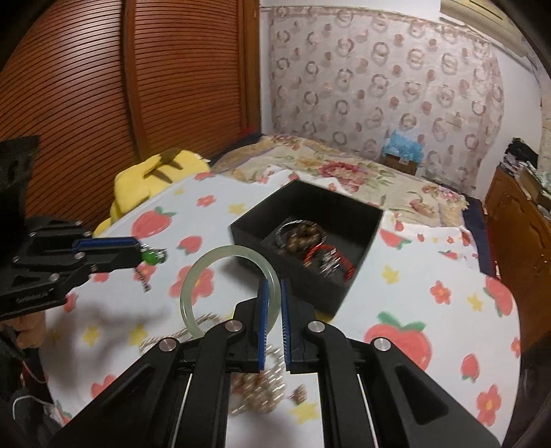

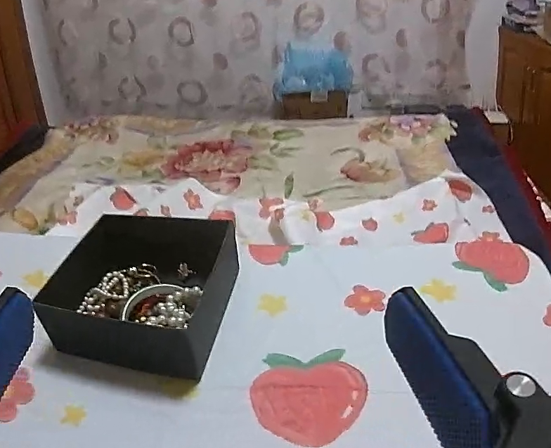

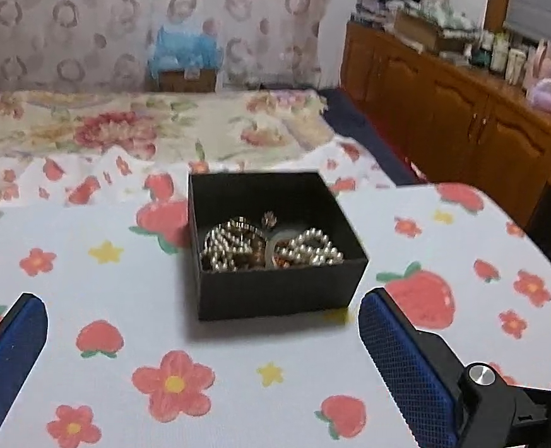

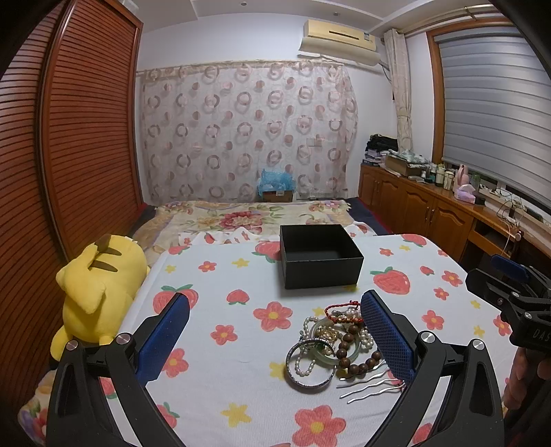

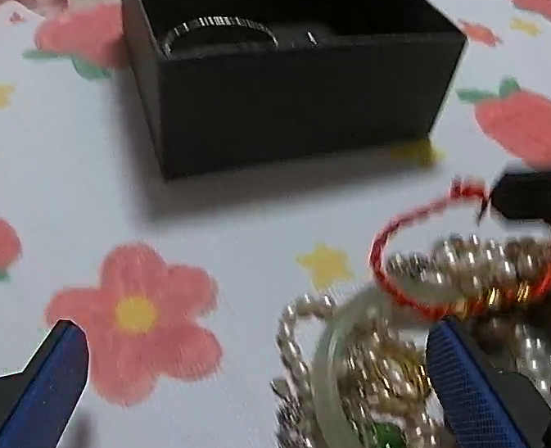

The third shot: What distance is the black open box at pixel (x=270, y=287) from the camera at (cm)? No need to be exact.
28
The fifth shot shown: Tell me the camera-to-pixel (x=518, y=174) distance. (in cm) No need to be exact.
16
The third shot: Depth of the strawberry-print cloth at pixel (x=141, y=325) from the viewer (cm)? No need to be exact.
28
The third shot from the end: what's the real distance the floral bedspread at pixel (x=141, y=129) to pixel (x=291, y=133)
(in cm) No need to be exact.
48
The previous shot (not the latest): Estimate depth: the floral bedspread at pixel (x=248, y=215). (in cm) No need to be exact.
135
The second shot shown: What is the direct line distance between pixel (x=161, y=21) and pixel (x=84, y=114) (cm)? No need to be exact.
72
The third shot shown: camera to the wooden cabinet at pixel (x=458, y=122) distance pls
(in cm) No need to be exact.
150
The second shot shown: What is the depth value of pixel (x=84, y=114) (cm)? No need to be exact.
224
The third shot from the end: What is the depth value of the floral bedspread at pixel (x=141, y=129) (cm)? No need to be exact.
113
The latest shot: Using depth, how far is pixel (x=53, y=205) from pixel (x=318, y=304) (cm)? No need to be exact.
10
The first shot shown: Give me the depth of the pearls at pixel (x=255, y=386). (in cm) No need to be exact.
14
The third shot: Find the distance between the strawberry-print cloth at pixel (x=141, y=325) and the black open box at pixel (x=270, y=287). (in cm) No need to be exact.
10
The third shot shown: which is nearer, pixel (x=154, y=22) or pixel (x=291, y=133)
pixel (x=291, y=133)
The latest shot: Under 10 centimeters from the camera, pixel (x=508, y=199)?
No.
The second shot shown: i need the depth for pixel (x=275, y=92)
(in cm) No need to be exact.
211
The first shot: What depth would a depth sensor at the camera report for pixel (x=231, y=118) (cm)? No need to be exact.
112
